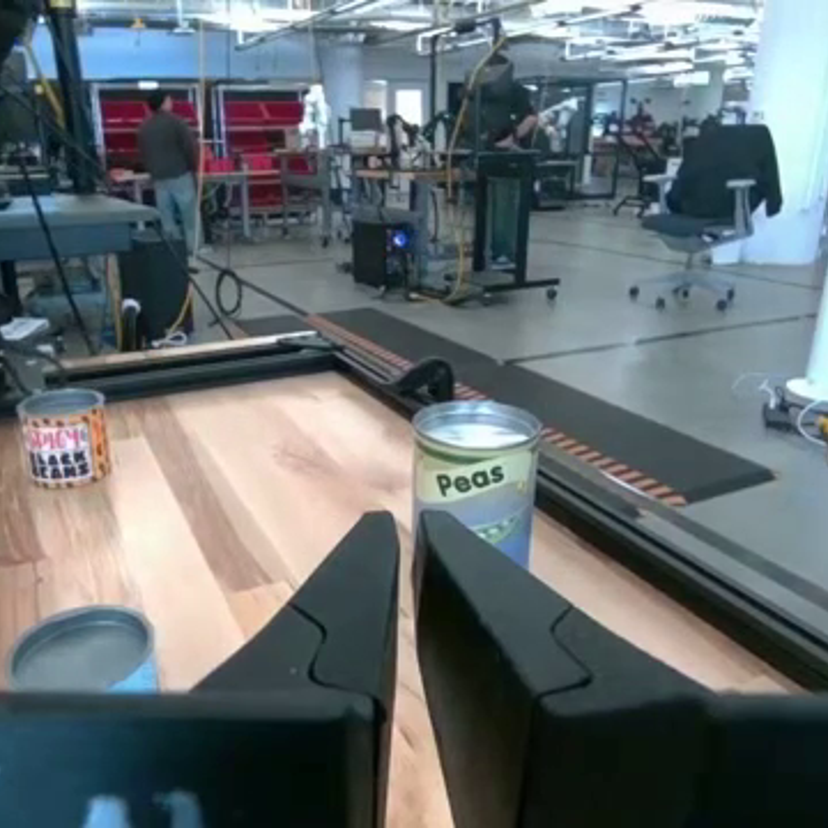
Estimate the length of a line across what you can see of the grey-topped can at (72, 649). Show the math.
Physical size ≈ 6.7 cm
Endpoints: (14, 649), (155, 649)
Size in pixels = 155 − 14 = 141 px
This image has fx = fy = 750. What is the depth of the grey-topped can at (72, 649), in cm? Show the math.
Distance = focal length × physical size ÷ size in pixels = 750 × 6.7 ÷ 141 = 35.6 cm
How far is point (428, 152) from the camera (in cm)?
464.3
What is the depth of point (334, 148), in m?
4.891
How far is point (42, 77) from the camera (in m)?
1.437
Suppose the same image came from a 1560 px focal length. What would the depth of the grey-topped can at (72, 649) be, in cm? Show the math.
Distance = focal length × physical size ÷ size in pixels = 1560 × 6.7 ÷ 141 = 74.1 cm
